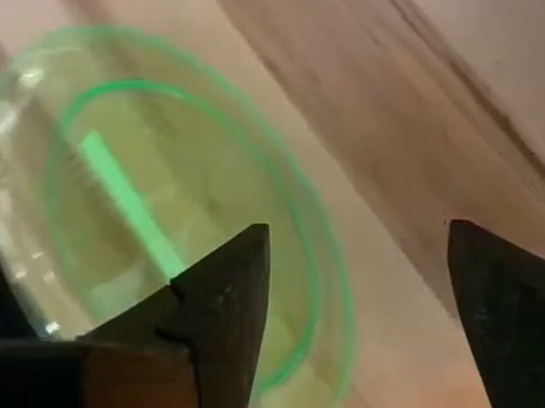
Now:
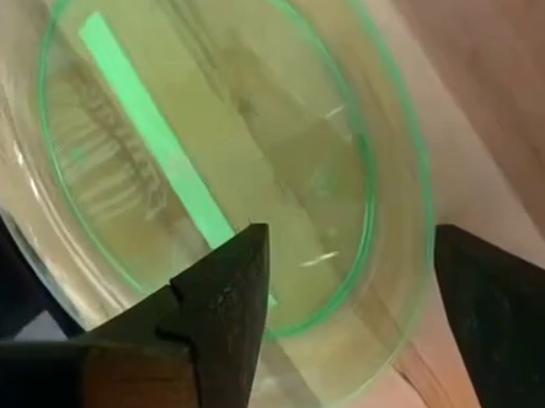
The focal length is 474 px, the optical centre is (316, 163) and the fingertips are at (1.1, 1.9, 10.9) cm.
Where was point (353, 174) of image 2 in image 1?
[297, 256]
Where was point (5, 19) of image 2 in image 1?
[21, 133]
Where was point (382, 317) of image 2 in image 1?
[329, 366]
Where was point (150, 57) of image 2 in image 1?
[136, 164]
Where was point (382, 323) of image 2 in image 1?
[329, 371]
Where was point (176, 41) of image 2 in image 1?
[156, 153]
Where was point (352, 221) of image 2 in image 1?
[301, 292]
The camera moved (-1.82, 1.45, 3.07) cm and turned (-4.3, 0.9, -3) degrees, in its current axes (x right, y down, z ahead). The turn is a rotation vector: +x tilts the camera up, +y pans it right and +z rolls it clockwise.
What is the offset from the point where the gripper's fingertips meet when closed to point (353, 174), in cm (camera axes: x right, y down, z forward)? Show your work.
Same point in image 1: (297, 256)
Lens distortion: small
Without the rotation = (297, 256) rotated by (4.3, -0.9, 3) degrees = (286, 218)
Disparity in x = 286 - 353 = -67 px
Pixels from centre = 286 - 316 = -30 px
Depth = (focal length * move right - pixels from centre * move ahead) / disparity = (474 * (-1.82) - (-30) * 3.07) / (-67) = (-862.68 - (-92.1)) / (-67) = -770.58 / (-67) = 11.5 cm
Right of the camera = (x - centre x) * depth / focal length = (353 - 316) * 11.5 / 474 = 0.9 cm
Down from the camera = (y - centre y) * depth / focal length = (174 - 163) * 11.5 / 474 = 0.3 cm
From the fingertips = (right, down, depth) - fingertips = (0.9, 0.3, 11.5) - (1.1, 1.9, 10.9) = (-0.2, -1.6, 0.6) cm
Would closing now pinch that exact spot? maybe
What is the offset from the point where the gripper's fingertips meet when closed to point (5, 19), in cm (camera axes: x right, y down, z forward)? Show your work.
Same point in image 1: (21, 133)
Lens distortion: small
Without the rotation = (21, 133) rotated by (4.3, -0.9, 3) degrees = (11, 81)
Disparity in y = 81 - 19 = 62 px
Pixels from centre = 81 - 163 = -82 px
Depth = (focal length * move down - pixels from centre * move ahead) / disparity = (474 * 1.45 - (-82) * 3.07) / 62 = (687.3 - (-251.74)) / 62 = 939.04 / 62 = 15.1 cm
Right of the camera ≈ -10.1 cm
Down from the camera ≈ -4.6 cm
From the fingertips = (right, down, depth) - fingertips = (-10.1, -4.6, 15.1) - (1.1, 1.9, 10.9) = (-11.2, -6.5, 4.2) cm
Would closing now pinch that exact spot? no
